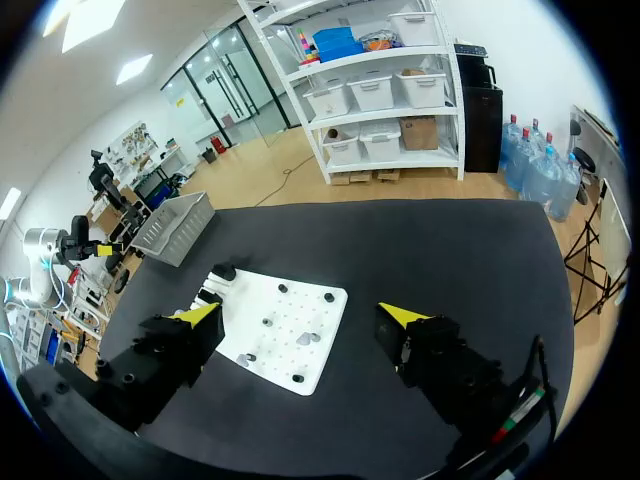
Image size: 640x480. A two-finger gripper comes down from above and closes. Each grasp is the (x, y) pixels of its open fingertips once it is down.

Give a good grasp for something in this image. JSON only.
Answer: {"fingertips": [[304, 329], [312, 348]]}

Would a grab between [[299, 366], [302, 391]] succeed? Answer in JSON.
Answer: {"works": true}

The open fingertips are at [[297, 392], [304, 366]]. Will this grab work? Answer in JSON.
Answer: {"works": true}

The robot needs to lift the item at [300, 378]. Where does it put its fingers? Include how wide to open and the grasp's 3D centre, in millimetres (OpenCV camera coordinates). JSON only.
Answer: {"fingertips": [[297, 390], [301, 367]], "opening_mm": 32, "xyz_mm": [-10, 184, 221]}

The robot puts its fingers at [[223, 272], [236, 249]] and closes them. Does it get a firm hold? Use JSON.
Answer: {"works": false, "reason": "finger_hits_object"}

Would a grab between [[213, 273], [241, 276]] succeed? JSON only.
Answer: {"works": true}

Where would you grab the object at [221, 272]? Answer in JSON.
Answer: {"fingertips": [[221, 287], [232, 262]]}

